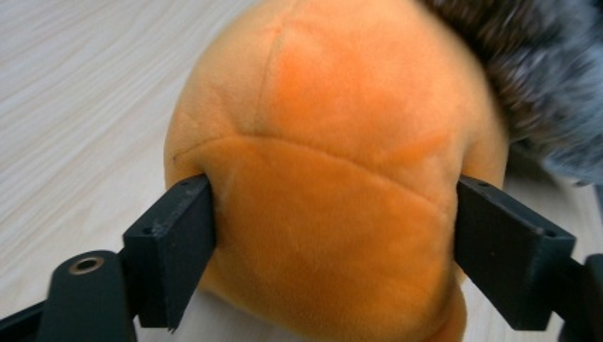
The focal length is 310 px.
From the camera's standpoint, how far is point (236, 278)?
92 millimetres

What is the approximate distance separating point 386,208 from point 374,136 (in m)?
0.02

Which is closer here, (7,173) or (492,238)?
(492,238)

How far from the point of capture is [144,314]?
0.211ft

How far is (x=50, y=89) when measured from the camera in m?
0.21

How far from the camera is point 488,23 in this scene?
84 mm

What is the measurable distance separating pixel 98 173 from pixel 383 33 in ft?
0.55

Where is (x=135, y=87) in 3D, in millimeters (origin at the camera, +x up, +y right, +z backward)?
(59, -116, -215)

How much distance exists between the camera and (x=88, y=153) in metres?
0.18

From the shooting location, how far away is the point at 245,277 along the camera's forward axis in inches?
3.54

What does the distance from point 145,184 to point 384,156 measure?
14.1 cm

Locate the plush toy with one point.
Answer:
(334, 187)

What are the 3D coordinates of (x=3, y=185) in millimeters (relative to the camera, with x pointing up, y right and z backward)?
(-8, -158, -162)

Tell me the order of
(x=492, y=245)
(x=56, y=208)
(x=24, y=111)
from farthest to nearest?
1. (x=24, y=111)
2. (x=56, y=208)
3. (x=492, y=245)

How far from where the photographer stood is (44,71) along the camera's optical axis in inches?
8.69

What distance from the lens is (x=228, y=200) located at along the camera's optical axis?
8.7cm

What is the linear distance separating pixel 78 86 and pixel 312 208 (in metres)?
0.22

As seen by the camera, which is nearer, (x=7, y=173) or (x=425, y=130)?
(x=425, y=130)
